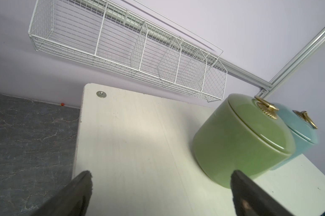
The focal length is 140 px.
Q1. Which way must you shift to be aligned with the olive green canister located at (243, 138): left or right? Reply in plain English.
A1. Confirmed: right.

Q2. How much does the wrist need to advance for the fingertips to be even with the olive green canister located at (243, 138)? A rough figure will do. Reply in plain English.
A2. 40 mm.

